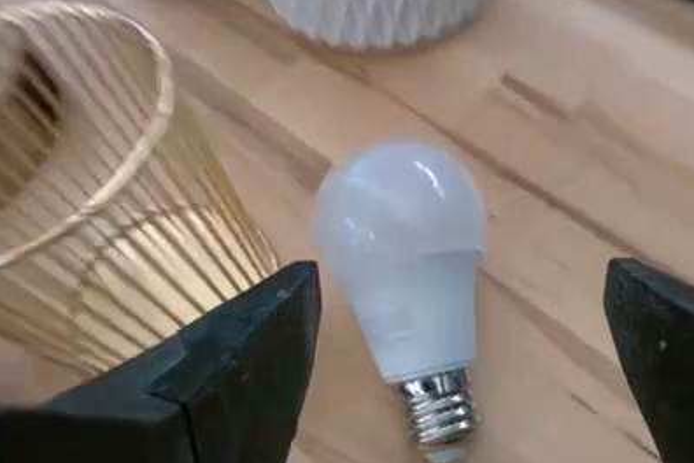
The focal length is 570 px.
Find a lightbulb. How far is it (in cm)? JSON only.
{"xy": [403, 288], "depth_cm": 16.9}
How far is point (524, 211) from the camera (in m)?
0.222
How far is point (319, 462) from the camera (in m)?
0.176
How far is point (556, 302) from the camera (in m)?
0.200
